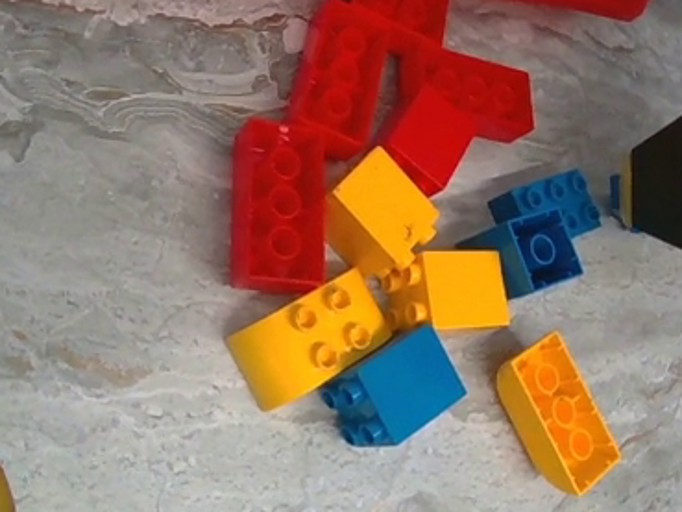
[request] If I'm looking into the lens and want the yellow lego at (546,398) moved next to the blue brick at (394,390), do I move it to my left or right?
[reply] Right
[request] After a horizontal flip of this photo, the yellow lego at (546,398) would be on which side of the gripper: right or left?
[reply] Left
